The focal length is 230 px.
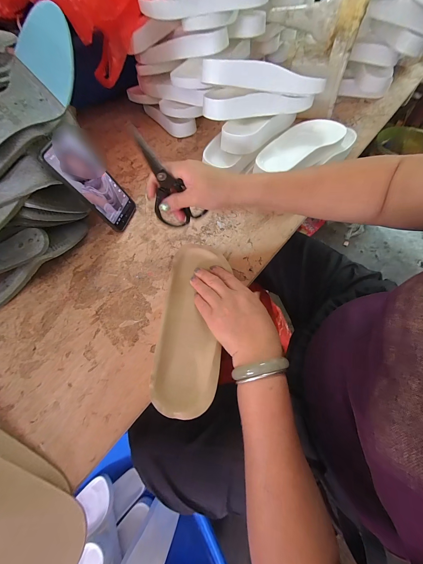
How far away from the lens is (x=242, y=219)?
444 millimetres

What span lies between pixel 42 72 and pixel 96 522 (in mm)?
948

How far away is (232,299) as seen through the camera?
298 mm

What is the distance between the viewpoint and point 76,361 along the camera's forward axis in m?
0.330

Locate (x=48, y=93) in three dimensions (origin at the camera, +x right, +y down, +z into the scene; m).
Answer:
(-0.237, -0.274, 0.327)

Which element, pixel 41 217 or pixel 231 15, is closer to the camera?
pixel 41 217

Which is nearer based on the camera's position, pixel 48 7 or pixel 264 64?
pixel 48 7

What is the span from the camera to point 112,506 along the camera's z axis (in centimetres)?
61.6

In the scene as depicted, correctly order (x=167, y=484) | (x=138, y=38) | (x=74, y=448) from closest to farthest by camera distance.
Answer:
(x=74, y=448) → (x=167, y=484) → (x=138, y=38)

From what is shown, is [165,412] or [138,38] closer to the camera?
[165,412]

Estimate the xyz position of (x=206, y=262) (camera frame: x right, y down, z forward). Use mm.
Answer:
(-9, -32, 370)

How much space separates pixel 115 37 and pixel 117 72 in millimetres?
55

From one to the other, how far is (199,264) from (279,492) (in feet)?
0.951

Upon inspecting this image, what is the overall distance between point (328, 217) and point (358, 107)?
49.4 cm

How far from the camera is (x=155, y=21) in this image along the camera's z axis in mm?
434

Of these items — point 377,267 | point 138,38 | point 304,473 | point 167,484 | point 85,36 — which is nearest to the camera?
point 304,473

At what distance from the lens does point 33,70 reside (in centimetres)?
31.8

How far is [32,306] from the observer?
0.378m

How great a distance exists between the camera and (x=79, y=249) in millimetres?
430

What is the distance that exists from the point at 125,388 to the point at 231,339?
0.163 metres

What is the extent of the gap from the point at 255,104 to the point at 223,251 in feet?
0.980

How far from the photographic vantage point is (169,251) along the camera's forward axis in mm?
416

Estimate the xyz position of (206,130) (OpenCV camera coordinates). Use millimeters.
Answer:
(-14, -398, 591)
